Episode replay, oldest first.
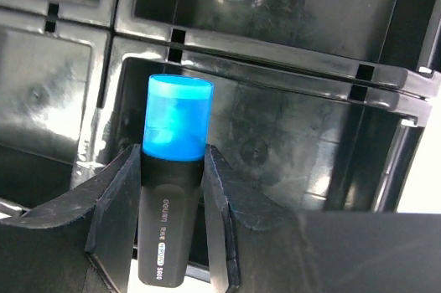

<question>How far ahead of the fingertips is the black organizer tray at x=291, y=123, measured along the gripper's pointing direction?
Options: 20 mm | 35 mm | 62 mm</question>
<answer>62 mm</answer>
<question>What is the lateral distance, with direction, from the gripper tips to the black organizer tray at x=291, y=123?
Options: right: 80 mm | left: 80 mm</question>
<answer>right: 80 mm</answer>
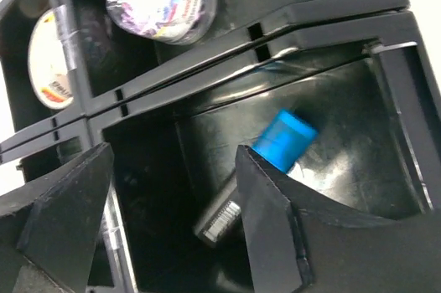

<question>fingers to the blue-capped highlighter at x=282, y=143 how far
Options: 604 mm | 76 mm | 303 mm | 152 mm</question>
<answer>76 mm</answer>
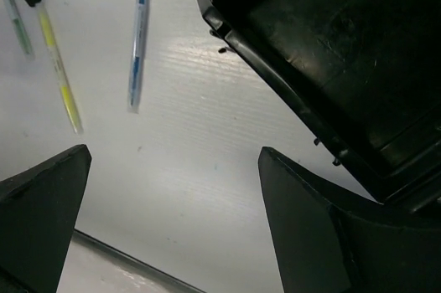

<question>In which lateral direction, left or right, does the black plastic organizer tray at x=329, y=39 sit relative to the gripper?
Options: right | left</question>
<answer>right</answer>
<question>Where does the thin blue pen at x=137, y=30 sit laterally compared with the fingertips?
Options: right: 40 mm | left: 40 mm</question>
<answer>left: 40 mm</answer>
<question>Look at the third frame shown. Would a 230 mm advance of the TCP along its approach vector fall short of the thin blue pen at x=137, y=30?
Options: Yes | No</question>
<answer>No</answer>
